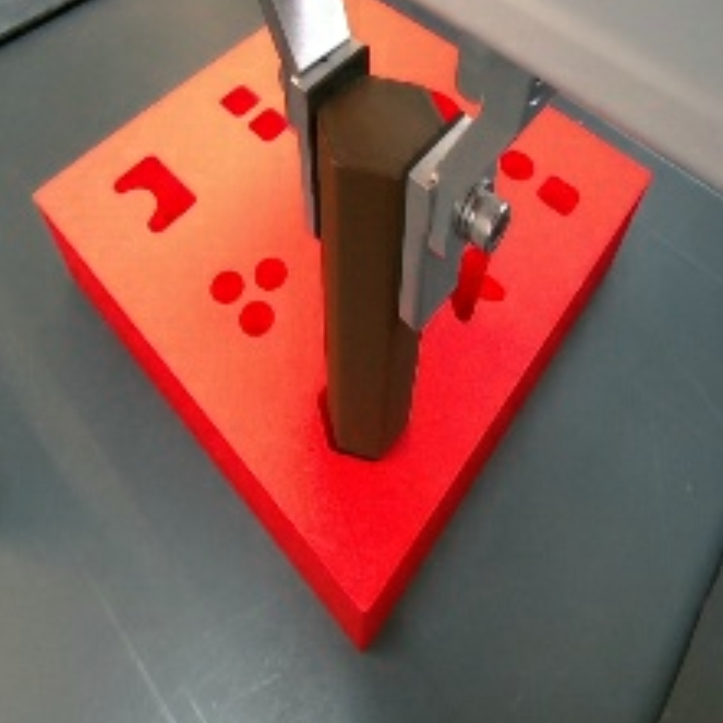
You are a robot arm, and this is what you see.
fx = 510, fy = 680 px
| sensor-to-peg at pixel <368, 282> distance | 14 cm |
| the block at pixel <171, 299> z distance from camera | 22 cm |
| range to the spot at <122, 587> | 22 cm |
